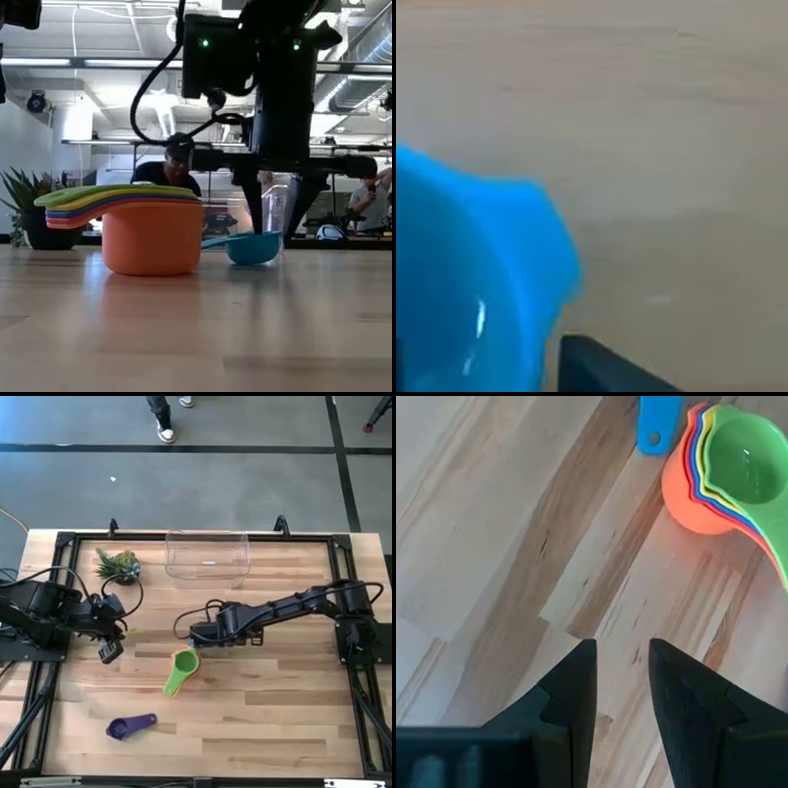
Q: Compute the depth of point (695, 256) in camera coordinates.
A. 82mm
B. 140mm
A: B.
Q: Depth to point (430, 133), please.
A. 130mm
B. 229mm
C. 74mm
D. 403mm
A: A.
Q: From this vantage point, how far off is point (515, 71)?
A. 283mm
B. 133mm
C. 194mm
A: B.
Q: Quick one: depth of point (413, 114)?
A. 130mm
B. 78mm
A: A.
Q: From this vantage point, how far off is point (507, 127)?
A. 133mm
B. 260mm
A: A.
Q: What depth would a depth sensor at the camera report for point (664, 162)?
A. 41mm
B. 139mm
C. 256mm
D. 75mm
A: B.
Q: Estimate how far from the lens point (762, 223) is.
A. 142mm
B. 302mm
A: A.
